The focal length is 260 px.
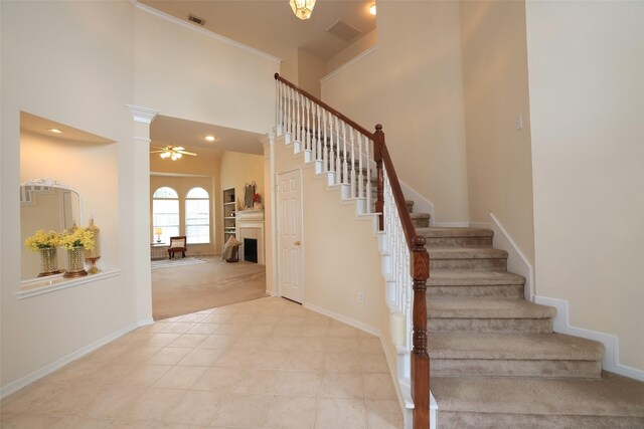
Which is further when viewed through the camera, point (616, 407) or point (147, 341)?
point (147, 341)

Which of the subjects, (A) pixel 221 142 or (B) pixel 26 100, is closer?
(B) pixel 26 100

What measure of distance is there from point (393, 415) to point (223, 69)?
4.76 meters

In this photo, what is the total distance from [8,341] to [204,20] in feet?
17.3

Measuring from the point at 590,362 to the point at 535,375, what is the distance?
0.39 m

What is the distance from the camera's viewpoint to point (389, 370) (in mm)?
2230

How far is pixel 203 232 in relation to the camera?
10.6m

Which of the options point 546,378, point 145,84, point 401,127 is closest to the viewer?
point 546,378

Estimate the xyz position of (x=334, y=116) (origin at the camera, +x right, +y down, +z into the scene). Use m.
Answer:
(0.17, -1.31, 3.46)

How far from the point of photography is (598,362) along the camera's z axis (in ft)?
5.92

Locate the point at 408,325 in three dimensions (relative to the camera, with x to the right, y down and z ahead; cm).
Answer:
(58, 74, 175)

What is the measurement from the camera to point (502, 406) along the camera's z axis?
1.55 m

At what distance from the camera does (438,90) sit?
3725 mm

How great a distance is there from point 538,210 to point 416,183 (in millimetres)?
1823

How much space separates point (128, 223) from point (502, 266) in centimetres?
429

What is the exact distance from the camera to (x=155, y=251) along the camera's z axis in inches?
359

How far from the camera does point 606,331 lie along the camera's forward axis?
196 cm

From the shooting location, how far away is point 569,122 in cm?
213

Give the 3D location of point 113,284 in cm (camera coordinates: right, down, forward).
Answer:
(-244, 82, 306)

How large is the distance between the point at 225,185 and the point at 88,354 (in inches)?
321

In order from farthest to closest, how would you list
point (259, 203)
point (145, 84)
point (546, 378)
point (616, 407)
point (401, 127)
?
point (259, 203), point (401, 127), point (145, 84), point (546, 378), point (616, 407)

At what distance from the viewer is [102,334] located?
9.43 ft
